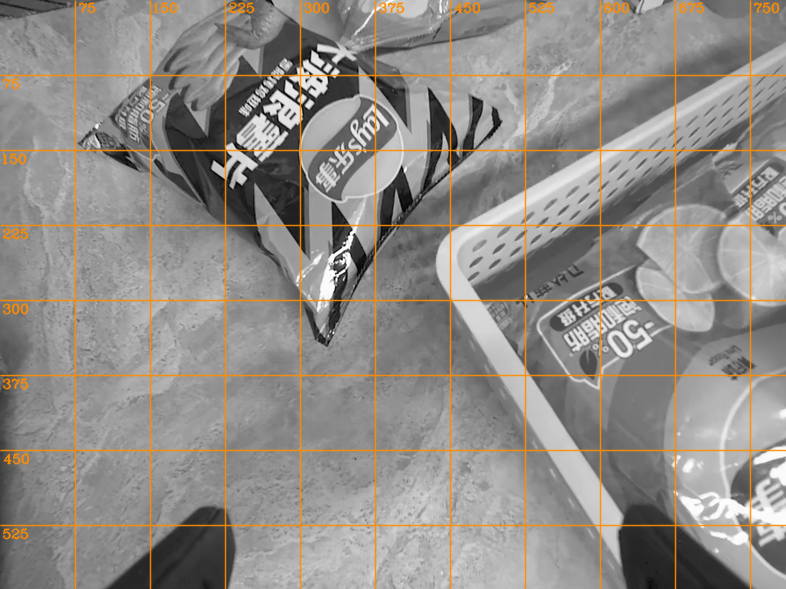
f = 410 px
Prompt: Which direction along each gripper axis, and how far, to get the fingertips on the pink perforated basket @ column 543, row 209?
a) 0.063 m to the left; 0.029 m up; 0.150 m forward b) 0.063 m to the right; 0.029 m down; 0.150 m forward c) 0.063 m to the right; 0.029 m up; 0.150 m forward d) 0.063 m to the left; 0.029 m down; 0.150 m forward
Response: c

